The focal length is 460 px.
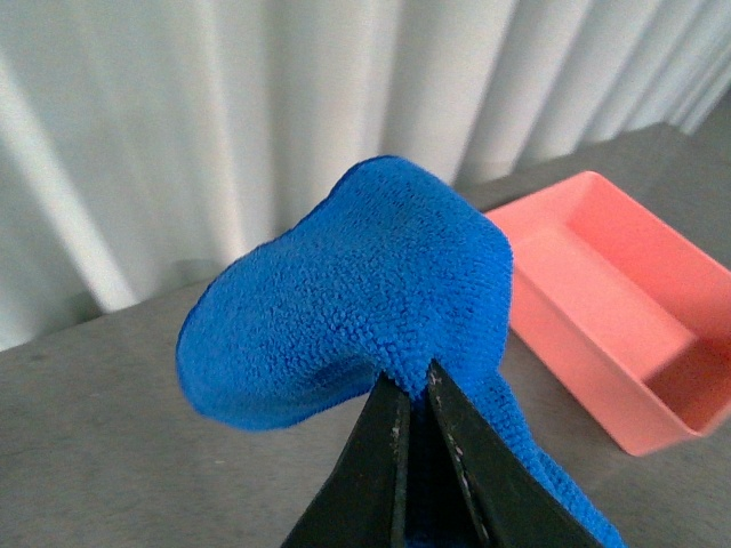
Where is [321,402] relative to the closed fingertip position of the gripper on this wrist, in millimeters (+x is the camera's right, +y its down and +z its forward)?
(-20, 10, 15)

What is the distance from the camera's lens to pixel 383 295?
0.345 feet

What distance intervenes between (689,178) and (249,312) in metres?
1.037

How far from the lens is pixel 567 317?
0.480m

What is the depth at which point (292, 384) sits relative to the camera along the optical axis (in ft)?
0.370

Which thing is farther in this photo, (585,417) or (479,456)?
(585,417)

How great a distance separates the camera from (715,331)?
1.977ft

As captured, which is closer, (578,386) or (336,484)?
(336,484)

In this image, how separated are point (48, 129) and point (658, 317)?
0.744 m

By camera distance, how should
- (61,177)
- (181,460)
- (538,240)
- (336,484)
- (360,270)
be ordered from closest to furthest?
(336,484)
(360,270)
(61,177)
(181,460)
(538,240)

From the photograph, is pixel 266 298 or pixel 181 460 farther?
pixel 181 460

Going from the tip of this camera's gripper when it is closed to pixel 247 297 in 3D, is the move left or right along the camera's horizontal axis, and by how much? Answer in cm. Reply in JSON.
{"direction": "left", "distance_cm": 4.2}

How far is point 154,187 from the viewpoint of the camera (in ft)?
1.514

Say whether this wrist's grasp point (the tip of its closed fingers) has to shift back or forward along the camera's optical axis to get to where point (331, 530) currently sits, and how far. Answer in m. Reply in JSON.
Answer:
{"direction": "back", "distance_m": 0.045}

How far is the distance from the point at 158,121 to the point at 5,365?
1.071ft

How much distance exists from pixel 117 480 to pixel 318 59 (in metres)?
0.456

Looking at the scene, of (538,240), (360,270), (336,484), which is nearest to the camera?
(336,484)

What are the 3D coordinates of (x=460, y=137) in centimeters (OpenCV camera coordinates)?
(13.9, -20.8, 66.2)

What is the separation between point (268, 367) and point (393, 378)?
1.50 inches

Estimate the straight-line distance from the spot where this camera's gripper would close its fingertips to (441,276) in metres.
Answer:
0.025

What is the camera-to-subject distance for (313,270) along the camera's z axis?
0.123 metres

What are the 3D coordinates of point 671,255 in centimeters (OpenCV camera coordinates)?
(41.3, -3.4, 61.0)

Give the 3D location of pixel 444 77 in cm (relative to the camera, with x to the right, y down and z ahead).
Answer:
(9.9, -25.4, 56.5)

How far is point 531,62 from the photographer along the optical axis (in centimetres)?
61.2

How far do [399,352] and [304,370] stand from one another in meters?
0.029

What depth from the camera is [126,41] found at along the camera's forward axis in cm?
35.7

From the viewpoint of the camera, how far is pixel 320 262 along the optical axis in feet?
0.411
